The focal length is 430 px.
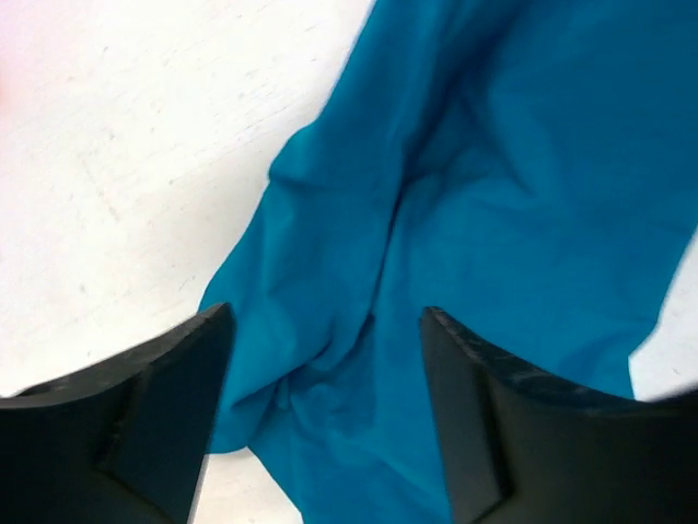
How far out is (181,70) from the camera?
1.020ft

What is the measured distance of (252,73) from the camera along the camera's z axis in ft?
0.985

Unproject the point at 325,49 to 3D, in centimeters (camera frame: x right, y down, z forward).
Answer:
(-1.6, -14.3, 28.9)

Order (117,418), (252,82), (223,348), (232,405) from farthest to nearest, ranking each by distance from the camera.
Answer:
(252,82) > (232,405) > (223,348) > (117,418)

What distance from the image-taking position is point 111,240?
32.5 cm

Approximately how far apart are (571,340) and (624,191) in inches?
3.33

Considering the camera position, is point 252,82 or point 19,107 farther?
point 19,107

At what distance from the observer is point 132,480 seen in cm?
8.0

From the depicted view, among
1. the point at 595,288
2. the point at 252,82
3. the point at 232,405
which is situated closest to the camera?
the point at 595,288

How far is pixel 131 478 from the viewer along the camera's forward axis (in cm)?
7.9

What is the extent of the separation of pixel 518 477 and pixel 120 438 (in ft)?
0.225

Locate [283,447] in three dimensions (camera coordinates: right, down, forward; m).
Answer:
(-0.044, 0.126, 0.288)

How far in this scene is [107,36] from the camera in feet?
1.059

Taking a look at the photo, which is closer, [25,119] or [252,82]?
[252,82]

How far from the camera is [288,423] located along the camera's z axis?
0.931 feet

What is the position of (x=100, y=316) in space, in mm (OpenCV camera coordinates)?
(-194, 43, 328)

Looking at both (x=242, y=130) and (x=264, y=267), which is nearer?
(x=264, y=267)

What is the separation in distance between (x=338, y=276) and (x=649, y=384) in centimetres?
19.4

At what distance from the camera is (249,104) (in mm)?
301

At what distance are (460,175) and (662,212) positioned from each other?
10.8 centimetres

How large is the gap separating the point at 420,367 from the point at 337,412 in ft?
0.196

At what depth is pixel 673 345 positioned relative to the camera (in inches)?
9.84

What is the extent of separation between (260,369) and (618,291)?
0.685 feet
